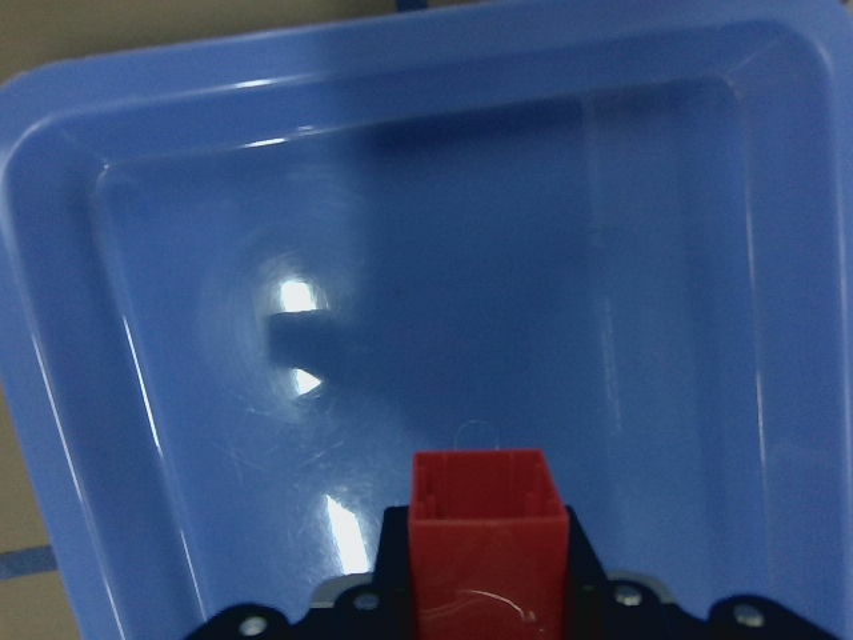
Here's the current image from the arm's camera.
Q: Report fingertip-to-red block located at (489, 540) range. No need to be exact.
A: 38mm
